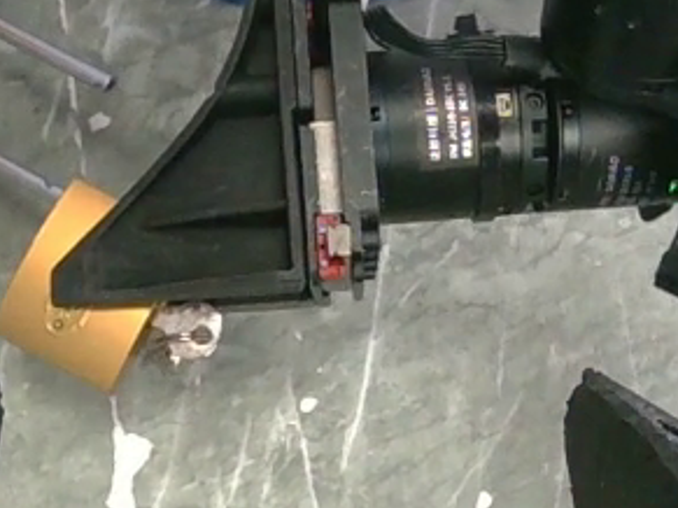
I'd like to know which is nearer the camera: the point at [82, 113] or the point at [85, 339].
The point at [85, 339]
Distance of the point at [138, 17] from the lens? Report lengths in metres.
0.394 m
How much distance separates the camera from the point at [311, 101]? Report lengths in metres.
0.301 m
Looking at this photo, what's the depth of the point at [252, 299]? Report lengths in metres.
0.319 m
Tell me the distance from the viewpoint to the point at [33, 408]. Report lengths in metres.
0.357 m
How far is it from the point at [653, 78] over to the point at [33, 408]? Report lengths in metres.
0.235 m
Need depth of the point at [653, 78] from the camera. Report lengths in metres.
0.280 m
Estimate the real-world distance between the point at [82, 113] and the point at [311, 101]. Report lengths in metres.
0.117 m
